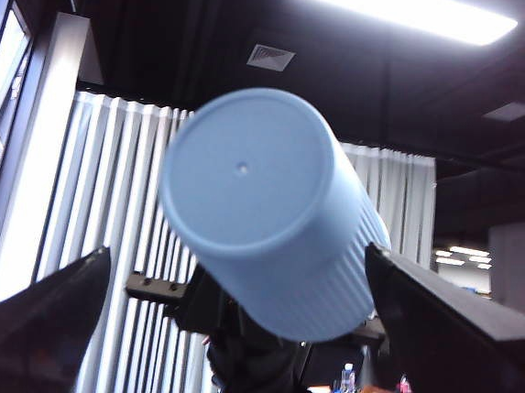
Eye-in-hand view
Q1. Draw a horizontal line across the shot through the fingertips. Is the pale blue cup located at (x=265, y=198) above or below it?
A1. In the shot, the pale blue cup located at (x=265, y=198) is above the fingertips.

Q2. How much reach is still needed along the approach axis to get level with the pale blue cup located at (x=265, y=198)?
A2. 2.2 cm ahead.

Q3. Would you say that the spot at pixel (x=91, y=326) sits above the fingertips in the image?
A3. No.

